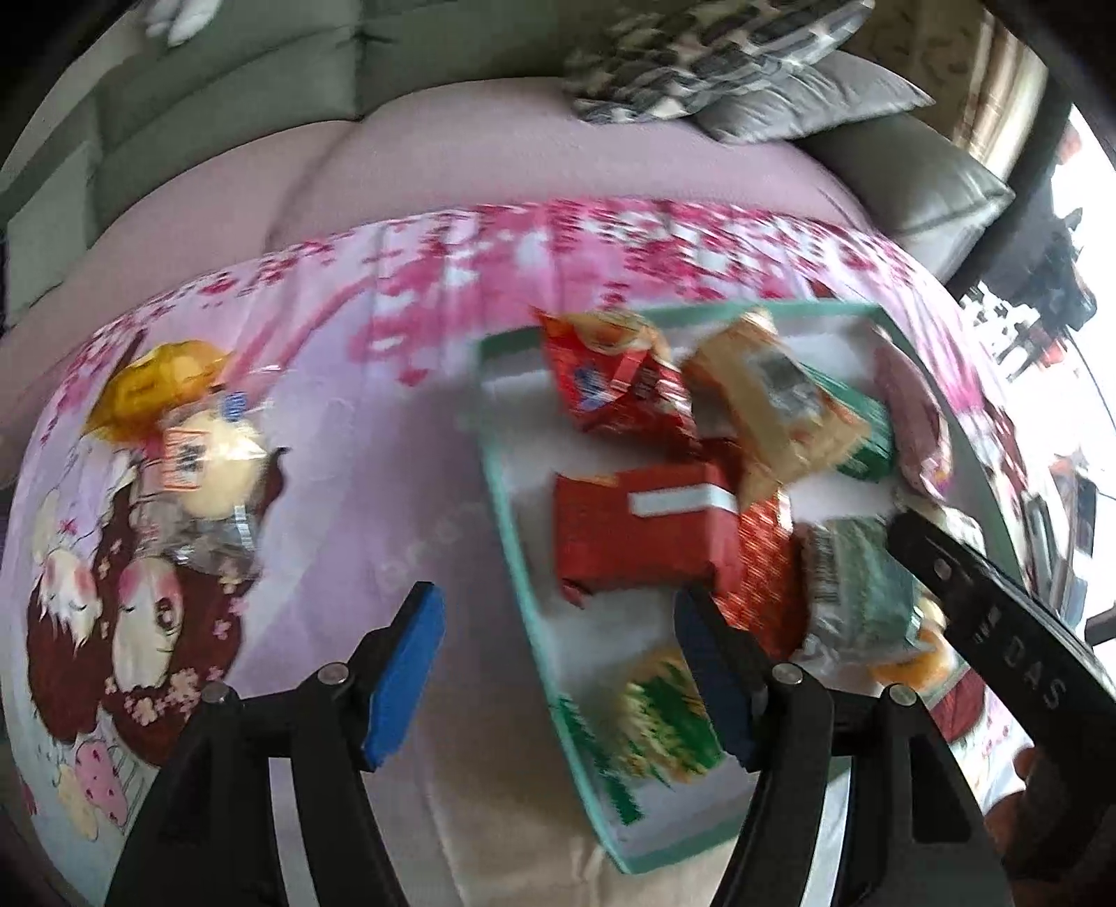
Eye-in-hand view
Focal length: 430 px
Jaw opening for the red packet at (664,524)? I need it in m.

0.043 m.

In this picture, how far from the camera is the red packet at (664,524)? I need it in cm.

14.9 cm.

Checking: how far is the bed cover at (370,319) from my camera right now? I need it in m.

0.232 m.

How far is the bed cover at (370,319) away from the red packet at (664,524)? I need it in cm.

20.8 cm.

